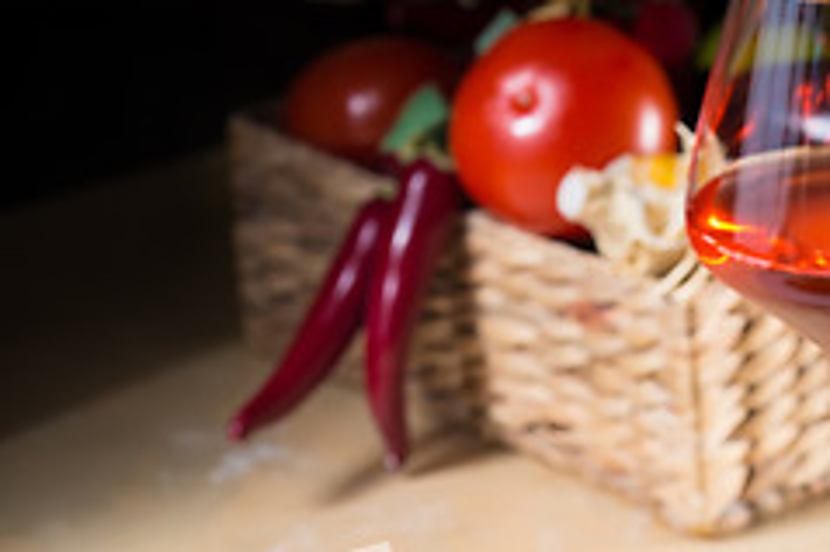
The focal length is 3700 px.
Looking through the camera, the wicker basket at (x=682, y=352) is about 4 ft away.
